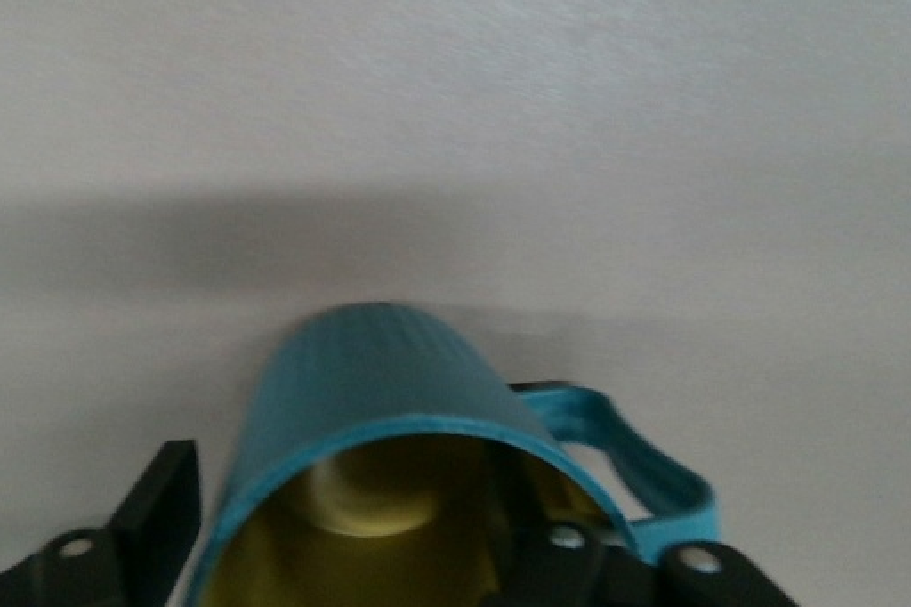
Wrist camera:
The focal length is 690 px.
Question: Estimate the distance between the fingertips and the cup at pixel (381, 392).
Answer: The cup at pixel (381, 392) is 3.7 cm away.

